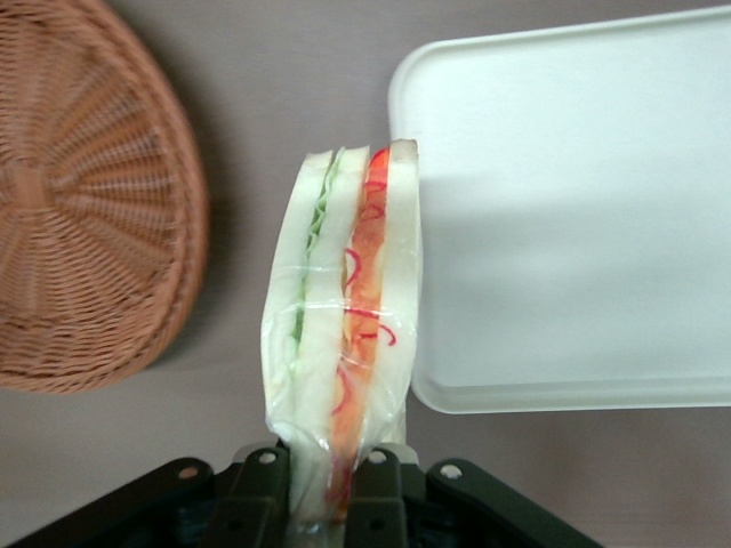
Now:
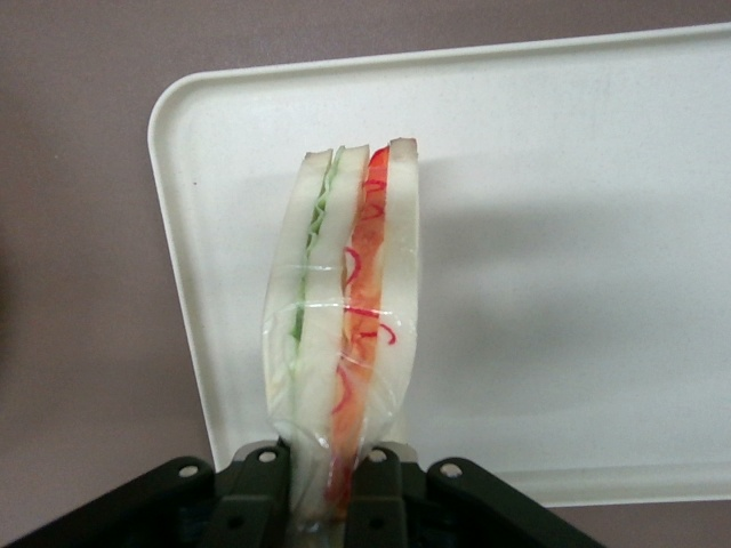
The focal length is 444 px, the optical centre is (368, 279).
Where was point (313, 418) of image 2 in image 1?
moved
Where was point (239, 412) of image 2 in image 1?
[432, 324]
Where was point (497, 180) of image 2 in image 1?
[673, 126]
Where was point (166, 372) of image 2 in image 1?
hidden
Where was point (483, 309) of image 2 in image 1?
[649, 236]
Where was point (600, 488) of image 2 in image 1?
out of view
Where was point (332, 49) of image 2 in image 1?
[545, 19]
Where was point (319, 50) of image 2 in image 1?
[534, 20]
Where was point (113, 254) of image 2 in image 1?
hidden
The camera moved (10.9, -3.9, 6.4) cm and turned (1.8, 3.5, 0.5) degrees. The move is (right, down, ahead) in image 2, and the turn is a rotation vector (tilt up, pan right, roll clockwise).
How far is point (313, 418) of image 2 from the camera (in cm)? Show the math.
In image 1: it moved, so can't triangulate
Depth by eye ≈ 12.4 cm
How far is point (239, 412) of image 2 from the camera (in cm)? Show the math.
In image 1: (432, 324)
Lens distortion: small
With the camera's turn undone = (432, 324) rotated by (-1.8, -3.5, -0.5) degrees = (405, 337)
Shift in x = 405 - 239 = 166 px
Pixels from centre = 405 - 368 = 37 px
Depth = (focal length × move right - pixels from centre × move ahead) / shift = (444 × 10.9 - 37 × 6.4) / 166 = (4839.6 - 236.8) / 166 = 4602.8 / 166 = 27.7 cm
